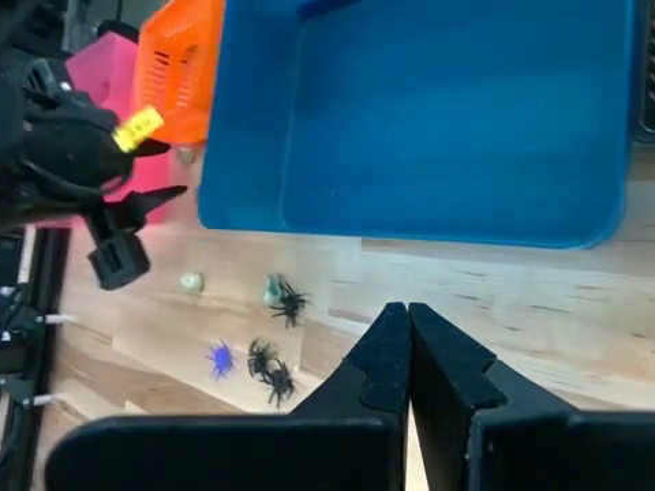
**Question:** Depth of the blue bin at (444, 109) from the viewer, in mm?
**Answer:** 263 mm.

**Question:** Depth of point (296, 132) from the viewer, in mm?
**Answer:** 348 mm.

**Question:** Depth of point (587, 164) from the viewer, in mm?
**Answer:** 203 mm.

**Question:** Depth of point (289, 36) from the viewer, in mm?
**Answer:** 347 mm.

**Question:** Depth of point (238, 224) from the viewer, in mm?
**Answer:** 318 mm.

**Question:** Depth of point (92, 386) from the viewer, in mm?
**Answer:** 544 mm.

